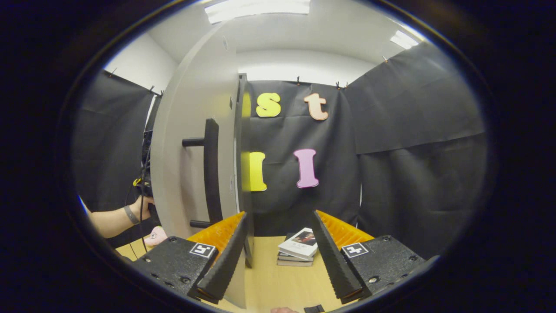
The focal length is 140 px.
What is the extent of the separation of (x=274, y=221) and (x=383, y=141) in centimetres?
97.3

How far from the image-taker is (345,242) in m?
0.078

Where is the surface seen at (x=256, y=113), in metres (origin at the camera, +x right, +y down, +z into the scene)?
(-0.143, -0.338, 0.839)

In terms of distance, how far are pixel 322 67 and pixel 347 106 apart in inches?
19.21

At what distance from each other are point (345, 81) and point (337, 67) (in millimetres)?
197

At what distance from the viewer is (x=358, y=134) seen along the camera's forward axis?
83.0 centimetres

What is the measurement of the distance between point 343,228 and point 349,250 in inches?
1.60

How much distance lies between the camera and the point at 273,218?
2.677ft

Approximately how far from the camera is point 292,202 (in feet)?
2.668

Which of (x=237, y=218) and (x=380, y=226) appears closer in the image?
(x=237, y=218)

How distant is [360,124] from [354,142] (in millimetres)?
155

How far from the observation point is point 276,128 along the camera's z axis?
84.7 centimetres

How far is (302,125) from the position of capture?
83.1 cm

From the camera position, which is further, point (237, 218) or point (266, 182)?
point (266, 182)

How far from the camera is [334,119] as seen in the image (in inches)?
32.41

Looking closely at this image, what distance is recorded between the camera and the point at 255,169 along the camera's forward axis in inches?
32.69

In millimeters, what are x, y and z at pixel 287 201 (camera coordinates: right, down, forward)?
(52, 288, 814)

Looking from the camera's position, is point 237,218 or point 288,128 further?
point 288,128

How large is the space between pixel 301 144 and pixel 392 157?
26.40 inches

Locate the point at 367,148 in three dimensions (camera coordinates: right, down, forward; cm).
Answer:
(59.0, -8.6, 79.0)

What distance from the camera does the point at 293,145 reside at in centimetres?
83.3
